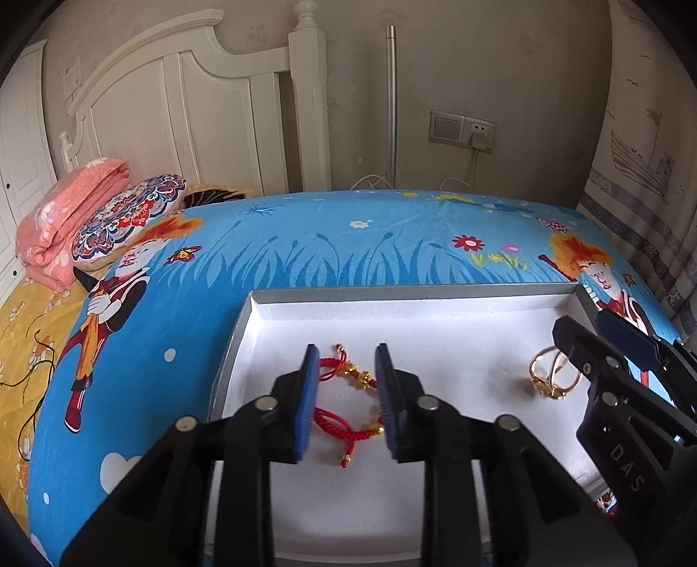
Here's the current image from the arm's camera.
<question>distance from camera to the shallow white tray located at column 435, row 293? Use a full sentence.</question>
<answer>Measured from the camera, the shallow white tray located at column 435, row 293 is 18.9 cm away.</answer>
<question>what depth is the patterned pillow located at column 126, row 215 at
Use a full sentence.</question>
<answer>By my estimate, the patterned pillow located at column 126, row 215 is 42.7 cm from the camera.</answer>
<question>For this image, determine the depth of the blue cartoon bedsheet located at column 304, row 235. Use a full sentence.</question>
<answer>The estimated depth of the blue cartoon bedsheet located at column 304, row 235 from the camera is 29.3 cm.</answer>
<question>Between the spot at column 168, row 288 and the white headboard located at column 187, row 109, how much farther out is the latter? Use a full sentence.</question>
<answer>Behind the spot at column 168, row 288, at a greater camera distance, sits the white headboard located at column 187, row 109, by 34.1 cm.</answer>
